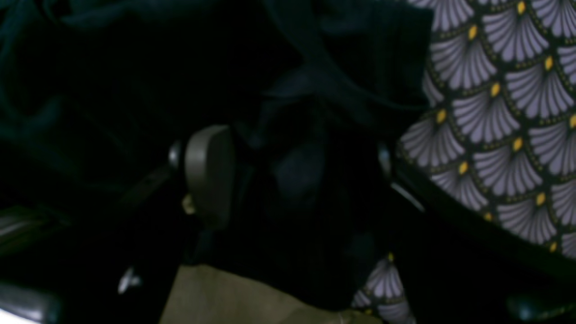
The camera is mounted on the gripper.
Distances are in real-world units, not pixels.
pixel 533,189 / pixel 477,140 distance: 4 centimeters
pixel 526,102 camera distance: 12 centimeters
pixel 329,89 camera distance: 11 centimeters
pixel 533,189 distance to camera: 12 centimeters
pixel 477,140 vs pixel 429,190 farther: pixel 477,140
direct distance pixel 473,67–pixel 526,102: 3 centimeters
